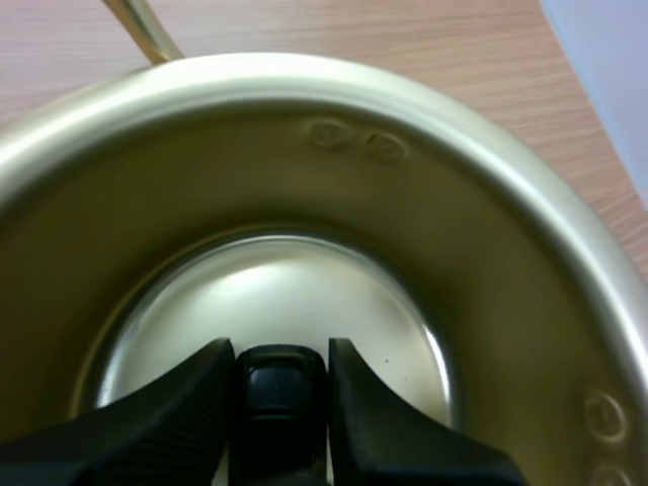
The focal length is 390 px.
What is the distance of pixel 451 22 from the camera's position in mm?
191

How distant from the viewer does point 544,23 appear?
0.663 feet

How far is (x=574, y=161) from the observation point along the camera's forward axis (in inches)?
7.19

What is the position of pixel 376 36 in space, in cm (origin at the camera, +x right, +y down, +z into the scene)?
(2.3, -9.7, 18.0)

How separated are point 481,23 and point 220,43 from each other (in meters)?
0.129

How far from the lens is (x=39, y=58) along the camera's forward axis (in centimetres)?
14.7

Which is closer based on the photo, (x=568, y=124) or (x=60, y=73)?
(x=60, y=73)

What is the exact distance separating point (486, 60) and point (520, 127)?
0.124 feet

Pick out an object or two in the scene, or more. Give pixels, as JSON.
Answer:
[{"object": "car", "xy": [279, 399]}]

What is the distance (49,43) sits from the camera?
14.8 centimetres

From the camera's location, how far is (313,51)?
172 mm

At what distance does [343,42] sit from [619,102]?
13.2cm

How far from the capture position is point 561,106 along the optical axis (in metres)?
0.190

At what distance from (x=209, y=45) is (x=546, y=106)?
0.519 ft

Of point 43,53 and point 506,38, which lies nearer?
point 43,53

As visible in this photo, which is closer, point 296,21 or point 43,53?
point 43,53

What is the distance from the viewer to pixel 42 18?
0.149 m

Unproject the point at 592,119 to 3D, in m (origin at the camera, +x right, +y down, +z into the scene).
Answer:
(0.131, -0.063, 0.191)
